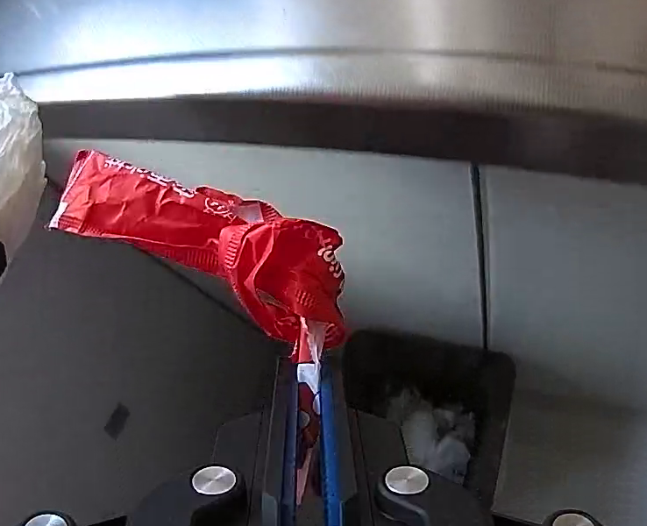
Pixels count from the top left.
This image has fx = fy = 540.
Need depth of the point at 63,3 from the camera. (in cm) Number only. 26
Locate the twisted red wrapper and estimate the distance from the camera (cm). 207,230, 13 centimetres
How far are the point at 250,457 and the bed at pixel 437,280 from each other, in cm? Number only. no bed in this image
